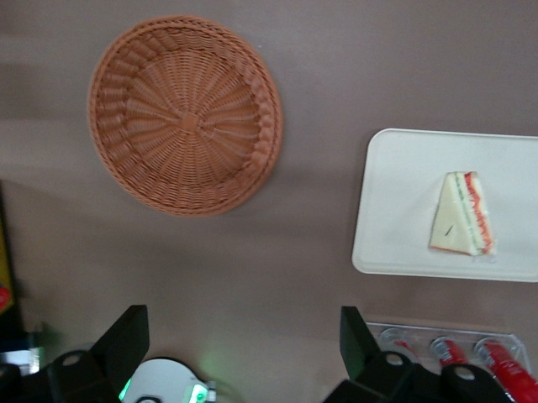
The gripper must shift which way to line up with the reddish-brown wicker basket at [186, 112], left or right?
Easy: left.
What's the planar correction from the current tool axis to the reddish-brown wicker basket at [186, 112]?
Go 12.2 centimetres left and 14.0 centimetres up.
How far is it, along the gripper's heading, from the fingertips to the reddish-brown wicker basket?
Around 38.7 centimetres forward.
